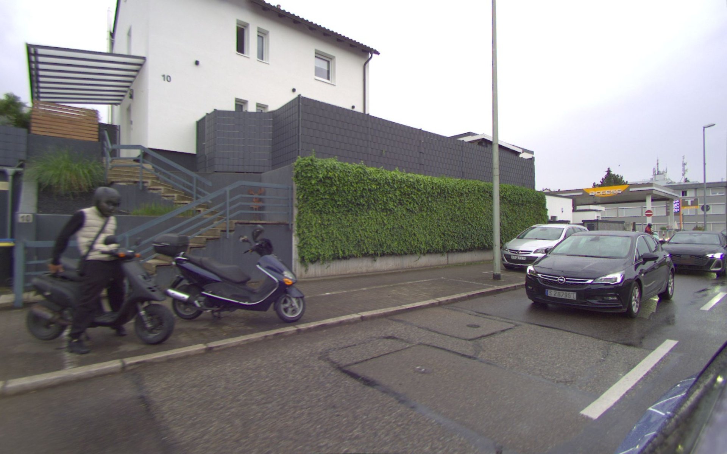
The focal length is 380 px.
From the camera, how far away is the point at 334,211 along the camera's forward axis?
998 cm

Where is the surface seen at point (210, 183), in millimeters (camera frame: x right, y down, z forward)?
(-4292, -1099, 10916)

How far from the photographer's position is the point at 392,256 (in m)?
11.8

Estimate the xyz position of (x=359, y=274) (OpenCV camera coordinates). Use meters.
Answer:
(0.02, 1.39, 10.33)

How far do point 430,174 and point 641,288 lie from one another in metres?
7.86

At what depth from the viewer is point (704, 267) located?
12.1 m

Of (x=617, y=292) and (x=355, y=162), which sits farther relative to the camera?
(x=355, y=162)

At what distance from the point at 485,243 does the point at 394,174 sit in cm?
553

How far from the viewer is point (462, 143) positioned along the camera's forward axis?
14.8 m

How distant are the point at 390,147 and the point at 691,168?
87485 mm

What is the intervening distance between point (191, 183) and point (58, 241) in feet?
22.8

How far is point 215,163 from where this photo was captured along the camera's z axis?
11281 mm

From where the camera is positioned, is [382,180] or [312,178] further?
[382,180]

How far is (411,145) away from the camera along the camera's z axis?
13.0 m

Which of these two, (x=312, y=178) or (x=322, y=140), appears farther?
(x=322, y=140)

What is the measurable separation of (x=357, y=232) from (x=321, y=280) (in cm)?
186

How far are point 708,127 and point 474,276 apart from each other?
3700 centimetres

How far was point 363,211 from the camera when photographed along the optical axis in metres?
10.6

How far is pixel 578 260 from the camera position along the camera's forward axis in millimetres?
6663

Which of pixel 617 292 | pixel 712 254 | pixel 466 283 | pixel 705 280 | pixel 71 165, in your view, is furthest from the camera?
pixel 712 254

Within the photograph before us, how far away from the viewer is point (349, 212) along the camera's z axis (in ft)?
33.8

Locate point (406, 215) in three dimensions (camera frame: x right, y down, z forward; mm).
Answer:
(1495, -219, 11668)

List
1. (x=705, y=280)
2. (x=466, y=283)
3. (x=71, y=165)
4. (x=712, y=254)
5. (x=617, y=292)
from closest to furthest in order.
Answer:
(x=617, y=292)
(x=466, y=283)
(x=71, y=165)
(x=705, y=280)
(x=712, y=254)
